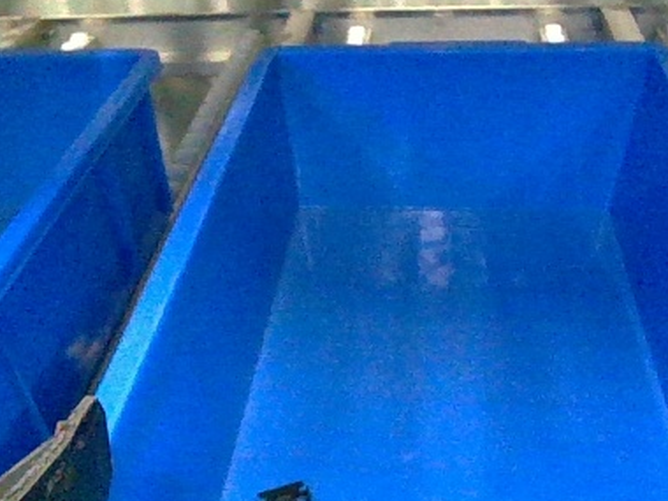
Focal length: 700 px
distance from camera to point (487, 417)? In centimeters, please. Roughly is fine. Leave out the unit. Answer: 53
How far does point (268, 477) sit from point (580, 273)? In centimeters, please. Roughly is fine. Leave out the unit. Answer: 35
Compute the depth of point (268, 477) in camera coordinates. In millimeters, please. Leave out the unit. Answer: 491
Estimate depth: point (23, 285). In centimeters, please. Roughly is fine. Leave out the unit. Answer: 45
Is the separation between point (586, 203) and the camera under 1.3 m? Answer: Yes.
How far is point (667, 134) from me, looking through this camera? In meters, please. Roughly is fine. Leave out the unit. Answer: 0.58
